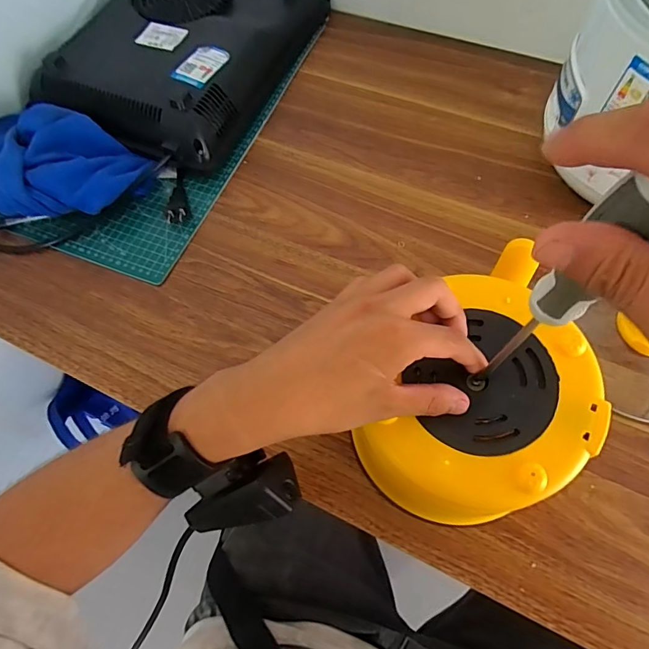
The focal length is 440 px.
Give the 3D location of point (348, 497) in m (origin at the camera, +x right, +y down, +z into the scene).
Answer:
(0.021, 0.145, 0.369)

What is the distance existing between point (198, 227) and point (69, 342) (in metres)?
0.178

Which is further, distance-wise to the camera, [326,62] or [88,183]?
[326,62]

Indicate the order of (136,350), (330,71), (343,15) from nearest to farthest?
(136,350)
(330,71)
(343,15)

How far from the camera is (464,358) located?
0.858 ft

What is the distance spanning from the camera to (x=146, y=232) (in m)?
0.508

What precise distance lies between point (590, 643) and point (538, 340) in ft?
0.741

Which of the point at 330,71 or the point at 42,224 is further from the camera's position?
the point at 330,71

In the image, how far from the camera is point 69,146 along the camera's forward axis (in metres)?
0.503

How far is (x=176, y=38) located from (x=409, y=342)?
538 mm

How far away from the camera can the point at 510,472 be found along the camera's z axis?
249mm

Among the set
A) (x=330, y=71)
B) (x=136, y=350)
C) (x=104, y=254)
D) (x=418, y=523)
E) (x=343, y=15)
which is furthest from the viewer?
(x=343, y=15)

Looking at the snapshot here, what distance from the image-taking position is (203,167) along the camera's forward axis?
519mm

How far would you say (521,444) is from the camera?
0.261 meters

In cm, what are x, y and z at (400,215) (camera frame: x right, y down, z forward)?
(8.5, -12.0, 48.6)

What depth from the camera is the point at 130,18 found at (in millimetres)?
584

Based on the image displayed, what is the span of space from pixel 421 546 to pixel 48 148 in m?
0.541

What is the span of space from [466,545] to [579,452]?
13.9cm

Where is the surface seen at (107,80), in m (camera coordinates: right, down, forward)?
(-0.247, -0.279, 0.519)

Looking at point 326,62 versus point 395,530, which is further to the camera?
point 326,62

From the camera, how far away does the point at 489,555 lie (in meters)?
0.340

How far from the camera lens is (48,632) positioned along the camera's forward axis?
260 millimetres

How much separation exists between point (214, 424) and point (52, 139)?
43.1 centimetres
